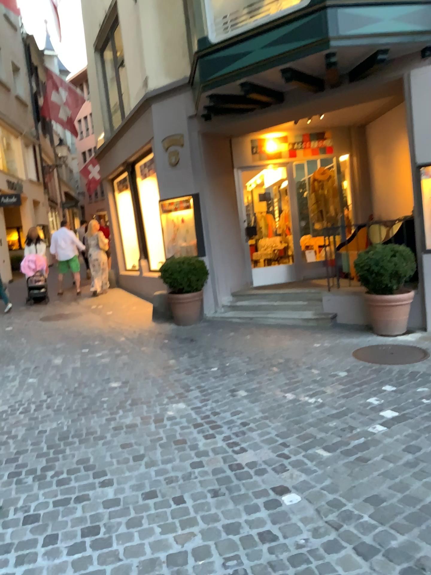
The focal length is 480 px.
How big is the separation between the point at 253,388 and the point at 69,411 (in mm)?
1560

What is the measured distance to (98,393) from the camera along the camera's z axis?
4.39m

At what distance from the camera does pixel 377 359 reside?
185 inches

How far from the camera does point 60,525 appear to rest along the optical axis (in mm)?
2350

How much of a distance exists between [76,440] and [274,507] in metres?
1.60

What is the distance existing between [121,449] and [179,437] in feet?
1.29

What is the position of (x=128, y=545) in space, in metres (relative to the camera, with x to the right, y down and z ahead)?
(-0.39, 1.20, 2.17)

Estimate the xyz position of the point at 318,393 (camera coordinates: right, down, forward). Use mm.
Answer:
(852, 914, 3912)

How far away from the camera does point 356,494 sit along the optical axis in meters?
2.42

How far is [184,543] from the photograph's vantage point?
7.09 ft

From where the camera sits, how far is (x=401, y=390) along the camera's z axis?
381 centimetres

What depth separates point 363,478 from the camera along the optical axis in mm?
2562

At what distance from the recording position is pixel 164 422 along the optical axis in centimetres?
357

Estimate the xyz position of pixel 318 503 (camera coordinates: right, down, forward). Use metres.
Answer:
(0.52, 1.10, 2.38)

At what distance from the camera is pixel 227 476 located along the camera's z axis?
8.90ft
